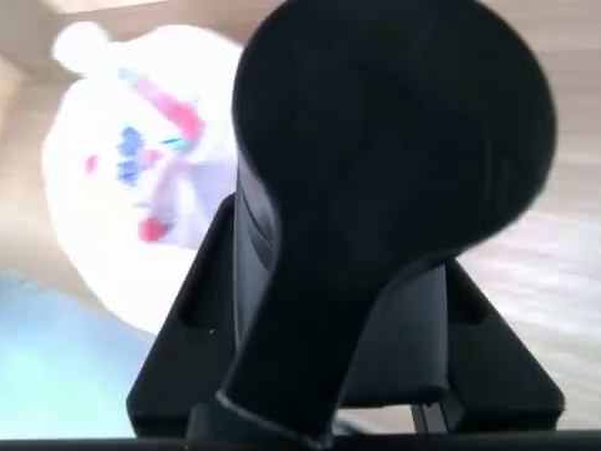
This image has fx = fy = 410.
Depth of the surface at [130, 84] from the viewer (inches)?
17.7 in
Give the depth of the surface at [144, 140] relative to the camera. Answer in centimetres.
48.7 cm
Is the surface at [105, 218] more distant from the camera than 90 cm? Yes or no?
no
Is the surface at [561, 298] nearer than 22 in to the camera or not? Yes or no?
yes
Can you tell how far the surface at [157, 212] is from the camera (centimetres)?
47.4 cm
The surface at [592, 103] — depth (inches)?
14.2 in
